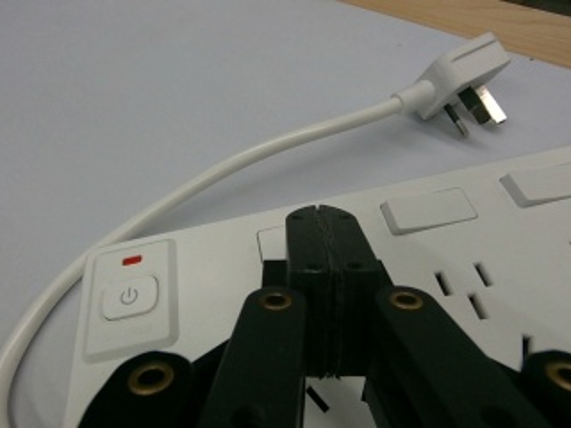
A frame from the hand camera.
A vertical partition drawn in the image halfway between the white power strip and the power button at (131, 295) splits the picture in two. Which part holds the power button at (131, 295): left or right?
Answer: left
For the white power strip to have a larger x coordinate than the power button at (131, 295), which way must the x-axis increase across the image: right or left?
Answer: right
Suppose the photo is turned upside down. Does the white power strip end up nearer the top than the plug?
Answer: yes
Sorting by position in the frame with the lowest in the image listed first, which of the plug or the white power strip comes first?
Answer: the white power strip
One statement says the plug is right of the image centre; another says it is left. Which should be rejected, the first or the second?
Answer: the second
